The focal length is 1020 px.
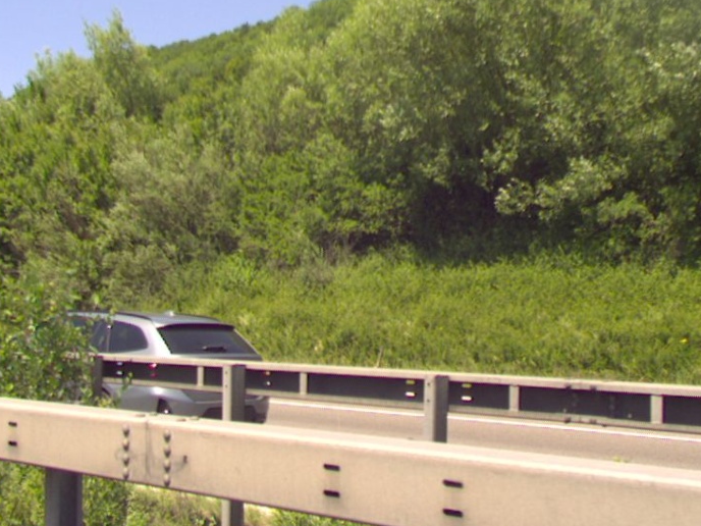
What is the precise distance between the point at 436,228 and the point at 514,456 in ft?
69.0

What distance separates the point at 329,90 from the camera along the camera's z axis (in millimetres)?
37881

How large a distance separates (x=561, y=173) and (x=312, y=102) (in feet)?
41.5

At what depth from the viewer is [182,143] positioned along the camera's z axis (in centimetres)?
3641

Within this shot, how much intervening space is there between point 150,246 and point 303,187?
595 cm

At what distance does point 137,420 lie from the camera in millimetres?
6588

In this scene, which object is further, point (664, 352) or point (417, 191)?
point (417, 191)

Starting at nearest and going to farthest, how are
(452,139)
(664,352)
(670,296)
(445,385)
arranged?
1. (445,385)
2. (664,352)
3. (670,296)
4. (452,139)

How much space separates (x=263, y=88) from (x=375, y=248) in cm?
968

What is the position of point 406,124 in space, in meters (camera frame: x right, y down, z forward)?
(1.53, -3.76, 28.71)

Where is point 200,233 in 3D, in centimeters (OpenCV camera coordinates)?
(-538, -100, 3588)

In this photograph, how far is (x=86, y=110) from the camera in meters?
43.0

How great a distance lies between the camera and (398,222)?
32168mm

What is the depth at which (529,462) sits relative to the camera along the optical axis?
10.8 m

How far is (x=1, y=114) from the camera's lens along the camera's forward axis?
53.3 metres

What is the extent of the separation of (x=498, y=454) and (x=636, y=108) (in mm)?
20642

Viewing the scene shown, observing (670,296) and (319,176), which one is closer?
(670,296)

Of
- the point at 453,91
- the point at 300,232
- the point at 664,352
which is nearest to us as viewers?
the point at 664,352

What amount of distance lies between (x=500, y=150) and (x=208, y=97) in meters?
16.2

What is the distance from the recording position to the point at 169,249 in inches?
1422

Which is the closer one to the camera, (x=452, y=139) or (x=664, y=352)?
(x=664, y=352)

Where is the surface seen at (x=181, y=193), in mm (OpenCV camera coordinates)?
(-5933, -2366, 35413)

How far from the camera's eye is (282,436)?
339 inches
